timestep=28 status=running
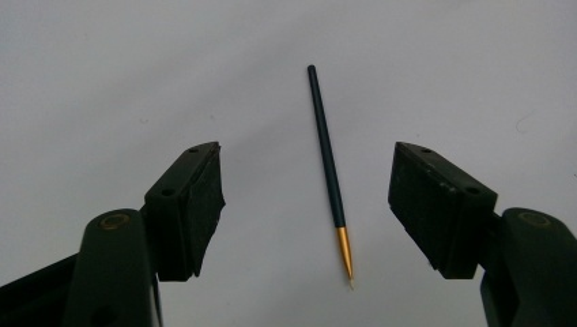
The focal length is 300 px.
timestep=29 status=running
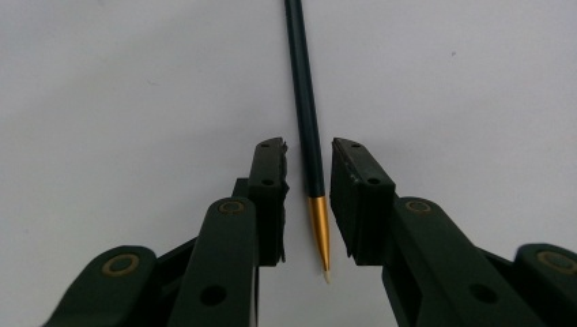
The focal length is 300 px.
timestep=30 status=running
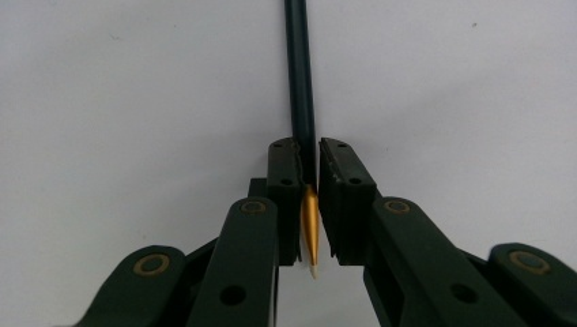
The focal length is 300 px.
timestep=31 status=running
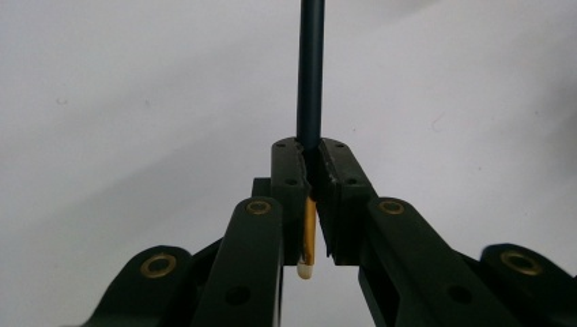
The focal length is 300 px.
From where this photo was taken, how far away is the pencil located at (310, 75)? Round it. 12 cm
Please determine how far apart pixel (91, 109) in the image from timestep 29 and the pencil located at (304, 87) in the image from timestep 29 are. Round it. 9 cm
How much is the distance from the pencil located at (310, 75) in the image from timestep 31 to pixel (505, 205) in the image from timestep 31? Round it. 20 cm
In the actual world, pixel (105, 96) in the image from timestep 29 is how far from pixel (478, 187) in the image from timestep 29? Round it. 17 cm
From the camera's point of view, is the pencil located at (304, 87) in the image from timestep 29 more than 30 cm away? No
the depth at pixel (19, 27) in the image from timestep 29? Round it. 11 cm
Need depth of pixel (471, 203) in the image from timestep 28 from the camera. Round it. 7 cm
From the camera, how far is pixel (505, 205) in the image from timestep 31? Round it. 23 cm
